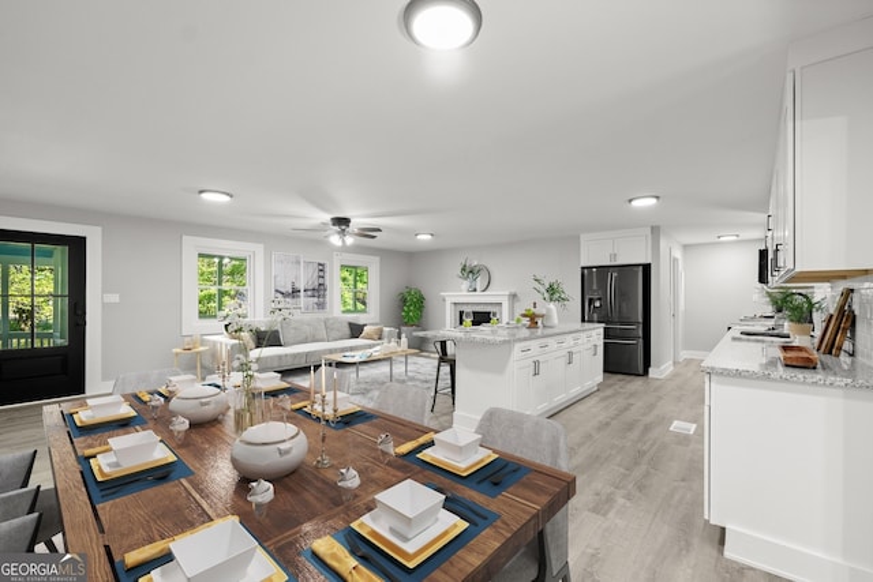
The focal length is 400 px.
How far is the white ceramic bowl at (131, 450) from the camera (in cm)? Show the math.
Edge pixels: (111, 452), (159, 441)
True size ≈ 16.8 cm
Size in pixels = √((159 - 111)² + (452 - 441)²) = 49 px
Depth = focal length · true size / size in pixels = 400 · 16.8 / 49 = 137.1 cm
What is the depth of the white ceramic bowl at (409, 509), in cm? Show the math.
Edge pixels: (392, 533), (437, 491)
True size ≈ 15.2 cm
Size in pixels = √((437 - 392)² + (533 - 491)²) = 62 px
Depth = focal length · true size / size in pixels = 400 · 15.2 / 62 = 98.1 cm
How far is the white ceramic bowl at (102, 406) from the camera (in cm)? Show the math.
Edge pixels: (87, 409), (124, 403)
True size ≈ 17.5 cm
Size in pixels = √((124 - 87)² + (409 - 403)²) = 37 px
Depth = focal length · true size / size in pixels = 400 · 17.5 / 37 = 189.2 cm
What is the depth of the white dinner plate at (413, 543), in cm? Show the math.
Edge pixels: (355, 522), (462, 520)
True size ≈ 25.8 cm
Size in pixels = √((462 - 355)² + (522 - 520)²) = 107 px
Depth = focal length · true size / size in pixels = 400 · 25.8 / 107 = 96.4 cm
